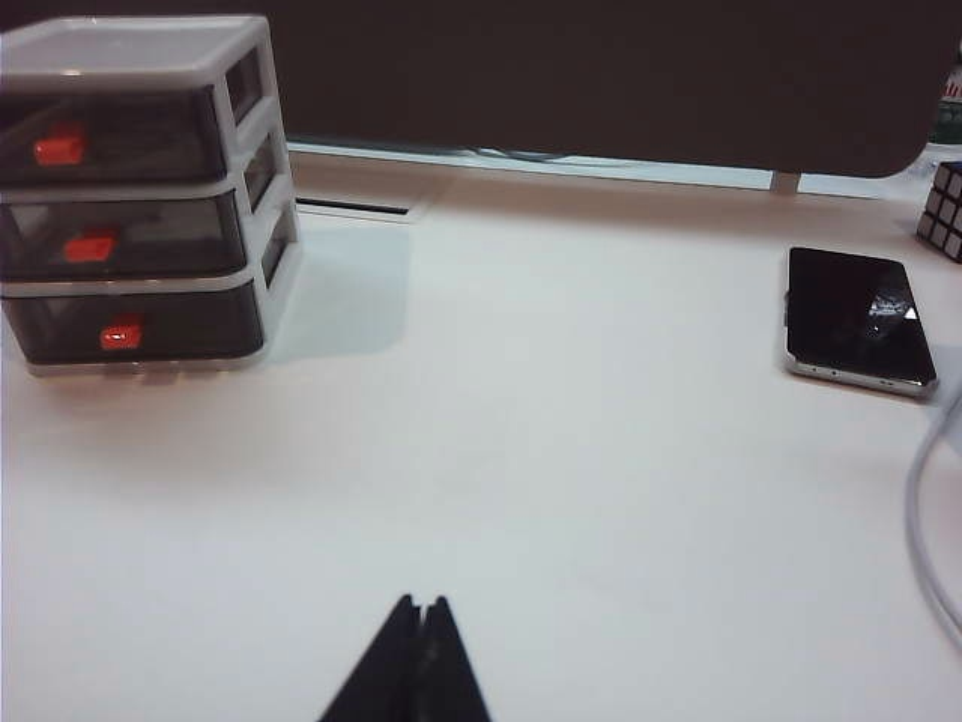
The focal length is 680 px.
Relative to the gripper, how far over to the left or right is the phone near [853, 324] (inches)? A rough figure will do. Just the number. Positive means right. -> +9
How far ahead of the fingertips, along the approach axis, is the phone near [853, 324] (inches)? A rough figure will do. Just the number. -> 12
